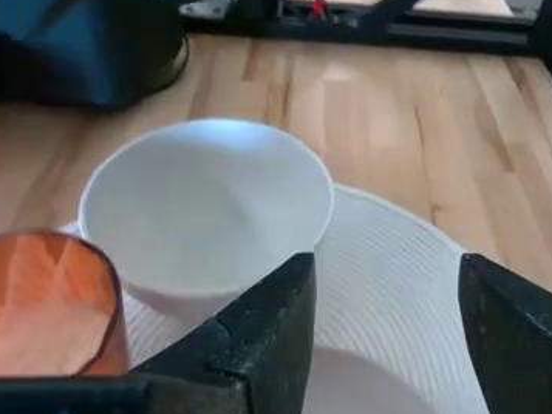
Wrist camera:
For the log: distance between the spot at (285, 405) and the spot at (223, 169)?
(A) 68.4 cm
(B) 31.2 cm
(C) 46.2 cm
(B) 31.2 cm
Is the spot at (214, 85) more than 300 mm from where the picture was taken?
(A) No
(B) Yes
(B) Yes
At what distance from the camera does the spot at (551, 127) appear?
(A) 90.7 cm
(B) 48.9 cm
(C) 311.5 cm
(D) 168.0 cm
(B) 48.9 cm
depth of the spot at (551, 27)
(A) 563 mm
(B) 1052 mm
(A) 563 mm
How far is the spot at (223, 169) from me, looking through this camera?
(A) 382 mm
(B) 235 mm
(A) 382 mm
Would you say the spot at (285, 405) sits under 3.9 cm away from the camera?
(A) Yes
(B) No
(B) No
